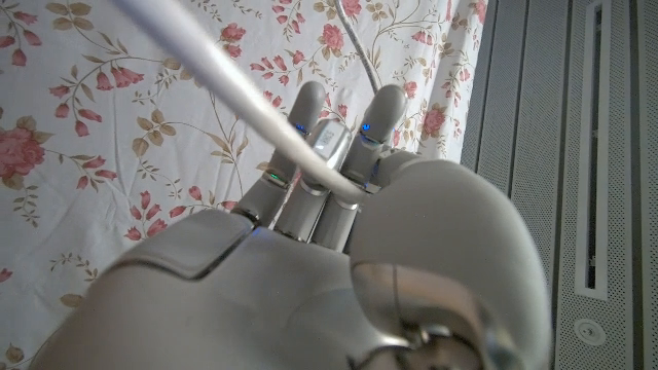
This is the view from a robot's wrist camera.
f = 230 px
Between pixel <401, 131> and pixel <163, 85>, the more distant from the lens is pixel <401, 131>.
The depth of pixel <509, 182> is 115.9 cm.
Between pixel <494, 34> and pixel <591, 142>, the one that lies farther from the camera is pixel <494, 34>.
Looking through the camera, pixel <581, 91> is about 99.5 cm away.
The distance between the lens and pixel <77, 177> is 31.8 cm.
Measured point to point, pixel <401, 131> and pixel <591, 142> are 97.9 cm apart.
